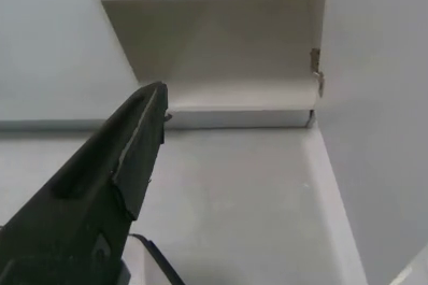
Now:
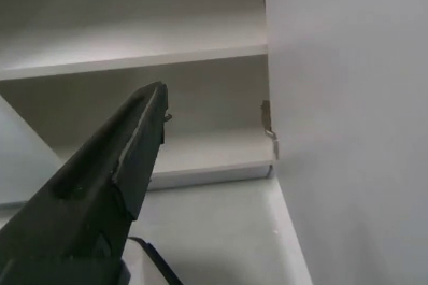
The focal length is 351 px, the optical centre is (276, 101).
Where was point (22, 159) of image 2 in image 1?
[107, 79]
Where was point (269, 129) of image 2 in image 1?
[316, 71]
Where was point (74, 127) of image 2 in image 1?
[146, 63]
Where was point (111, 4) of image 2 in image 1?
out of view
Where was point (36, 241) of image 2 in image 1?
on the gripper
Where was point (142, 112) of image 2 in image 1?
on the gripper
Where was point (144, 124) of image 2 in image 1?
on the gripper
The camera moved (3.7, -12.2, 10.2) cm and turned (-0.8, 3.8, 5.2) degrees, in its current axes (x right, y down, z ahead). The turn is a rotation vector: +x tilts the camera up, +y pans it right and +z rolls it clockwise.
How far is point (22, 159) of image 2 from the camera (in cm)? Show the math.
In image 1: (107, 79)
Lens distortion: small
Without the rotation = (107, 79) rotated by (0.8, -3.8, -5.2) degrees = (76, 90)
Disparity in y = 90 − 159 = -69 px
Pixels from centre = 90 − 101 = -11 px
Depth = (focal length × move down − pixels from centre × move ahead) ÷ disparity = (351 × (-12.2) − (-11) × 10.2) ÷ (-69) = (-4282.2 − (-112.2)) ÷ (-69) = -4170 ÷ (-69) = 60.4 cm
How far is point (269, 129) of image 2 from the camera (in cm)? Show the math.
In image 1: (316, 71)
Lens distortion: small
Without the rotation = (316, 71) rotated by (0.8, -3.8, -5.2) degrees = (290, 64)
Disparity in y = 64 − 129 = -65 px
Pixels from centre = 64 − 101 = -37 px
Depth = (focal length × move down − pixels from centre × move ahead) ÷ disparity = (351 × (-12.2) − (-37) × 10.2) ÷ (-65) = (-4282.2 − (-377.4)) ÷ (-65) = -3904.8 ÷ (-65) = 60.1 cm
